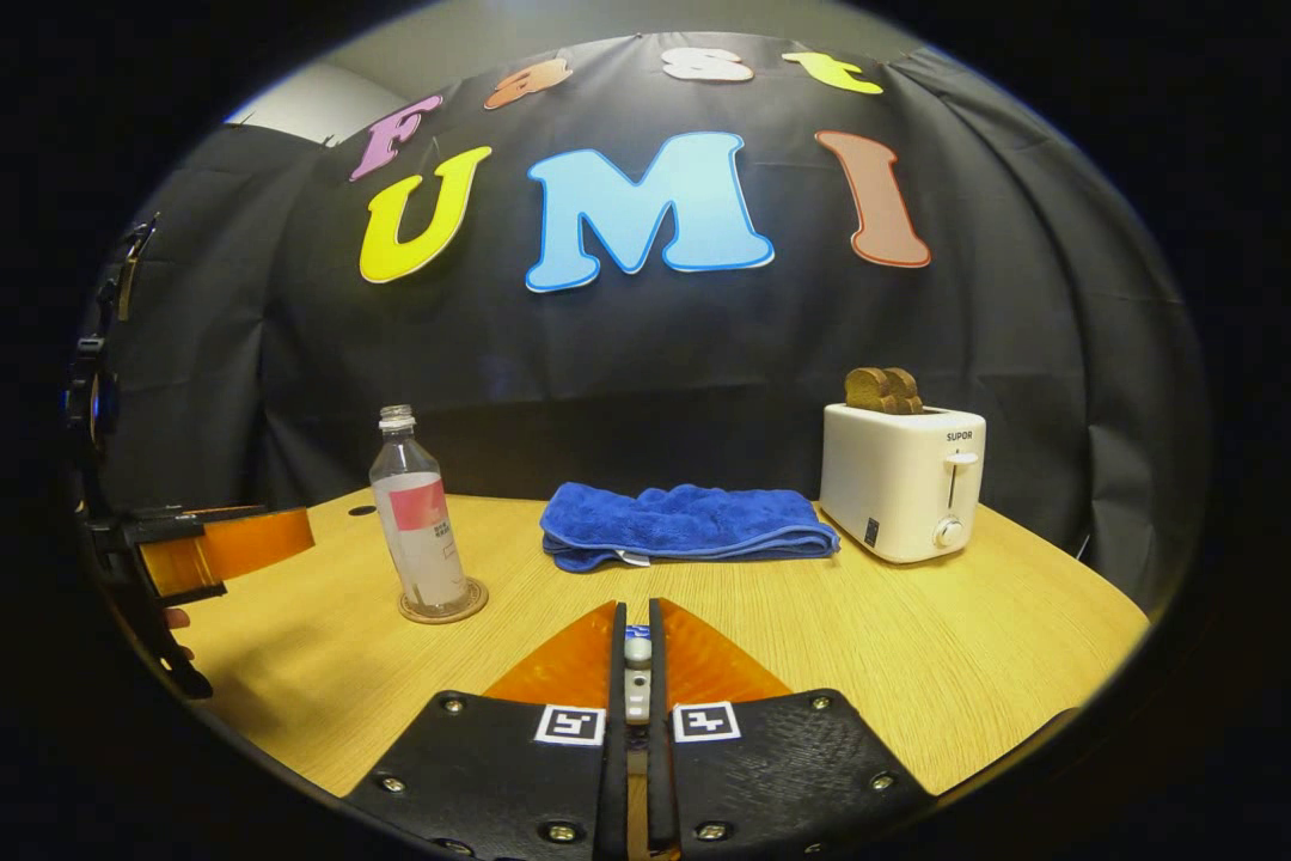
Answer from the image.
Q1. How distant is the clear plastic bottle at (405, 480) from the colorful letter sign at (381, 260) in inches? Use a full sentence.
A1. The 3D distance between the colorful letter sign at (381, 260) and the clear plastic bottle at (405, 480) comes to 24 inches.

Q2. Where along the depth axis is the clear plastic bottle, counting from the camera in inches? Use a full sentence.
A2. From where the picture was taken, the clear plastic bottle is about 10 inches away.

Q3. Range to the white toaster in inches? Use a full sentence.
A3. The distance between the lens and the white toaster is 11 inches.

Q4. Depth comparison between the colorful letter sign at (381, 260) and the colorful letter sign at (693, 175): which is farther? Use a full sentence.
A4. Between the colorful letter sign at (693, 175) and the colorful letter sign at (381, 260), the one that lies farther from the camera is the colorful letter sign at (381, 260).

